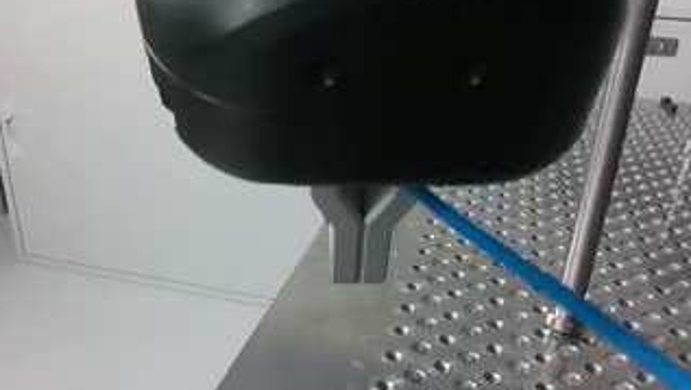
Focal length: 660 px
Question: Say the depth of the spot at (162, 373). Roughly is fine. Write numbers in words.
Answer: Fifty inches

Question: Distance of the spot at (134, 92) from the lens? Roughly is fine. Write numbers in words.
Answer: Fifty-four inches

Question: Out of the spot at (508, 314) and the spot at (3, 7), which is closer in?
Answer: The spot at (508, 314)

Question: Can you tell how far the spot at (480, 338) is from the camera? Roughly is fine. Write numbers in words.
Answer: Twelve inches

Question: From the camera, how far is the spot at (631, 29)? Roughly is fine. Write numbers in words.
Answer: Ten inches

